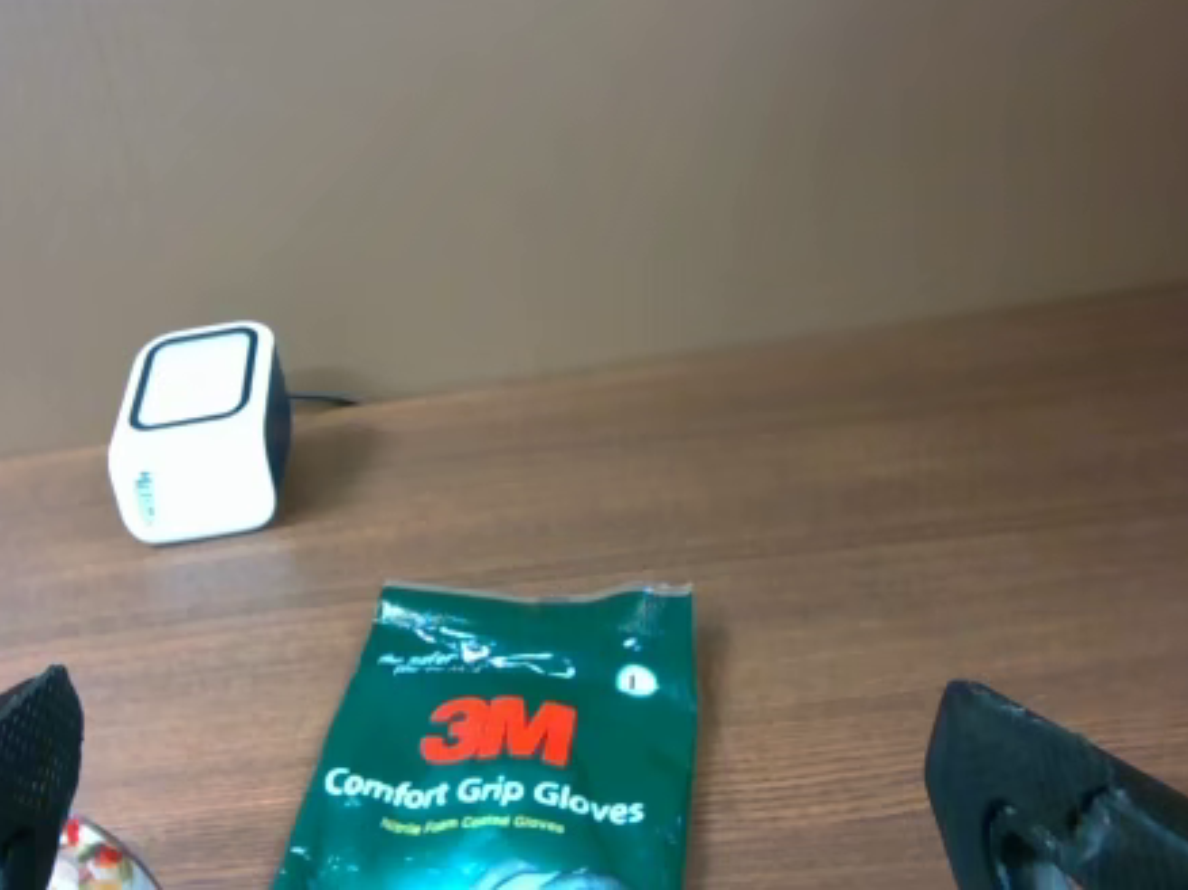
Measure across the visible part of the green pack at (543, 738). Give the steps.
Physical span ≈ 13.4 cm
Edge pixels: (326, 738), (693, 738)
Apparent span = 693 − 326 = 367 px
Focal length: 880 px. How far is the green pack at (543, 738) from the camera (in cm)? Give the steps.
Depth = focal length × physical span ÷ apparent span = 880 × 13.4 ÷ 367 = 32.1 cm
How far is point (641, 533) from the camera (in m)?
0.45
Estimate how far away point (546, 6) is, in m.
0.53
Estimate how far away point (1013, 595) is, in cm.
36.5
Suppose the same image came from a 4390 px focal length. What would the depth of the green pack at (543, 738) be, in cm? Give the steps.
Depth = focal length × physical span ÷ apparent span = 4390 × 13.4 ÷ 367 = 160.3 cm
